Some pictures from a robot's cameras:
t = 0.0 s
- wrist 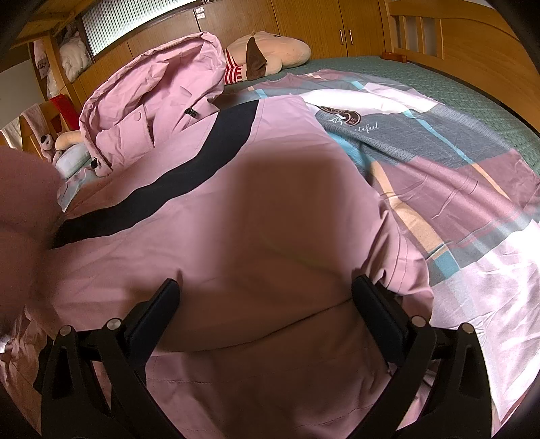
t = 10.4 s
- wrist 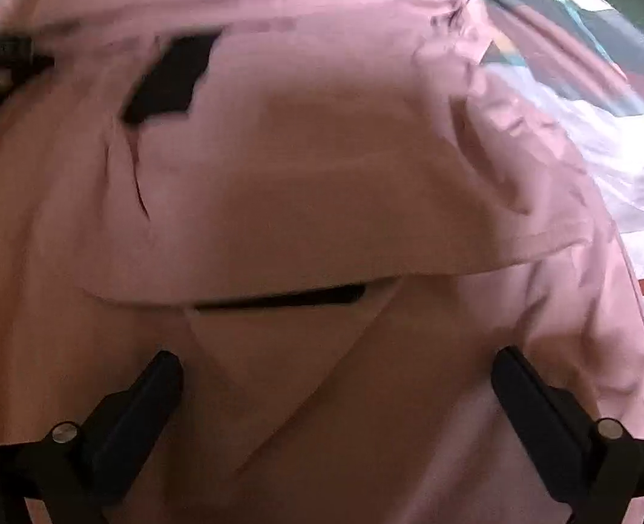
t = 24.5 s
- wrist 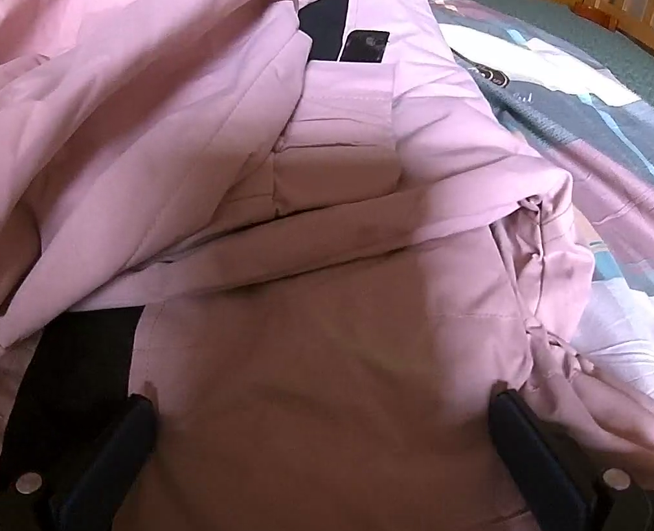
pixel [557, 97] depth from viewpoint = 0.330 meters.
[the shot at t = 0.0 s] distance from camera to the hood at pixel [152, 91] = 0.362 meters.
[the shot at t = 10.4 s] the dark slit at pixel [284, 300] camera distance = 0.118 meters.
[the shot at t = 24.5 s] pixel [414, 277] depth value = 0.122 meters.
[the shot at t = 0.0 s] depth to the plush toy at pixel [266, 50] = 0.608 meters.
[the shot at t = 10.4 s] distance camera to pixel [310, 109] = 0.146 meters.
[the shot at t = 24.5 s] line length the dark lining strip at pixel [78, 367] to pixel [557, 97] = 0.434 meters.
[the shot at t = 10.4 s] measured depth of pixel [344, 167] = 0.130 meters.
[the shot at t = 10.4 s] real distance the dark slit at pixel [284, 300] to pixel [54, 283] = 0.092 meters.
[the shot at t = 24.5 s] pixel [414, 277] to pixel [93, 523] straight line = 0.109 meters.
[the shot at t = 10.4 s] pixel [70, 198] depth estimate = 0.132 meters.
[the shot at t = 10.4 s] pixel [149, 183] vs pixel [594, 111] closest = Pixel [149, 183].
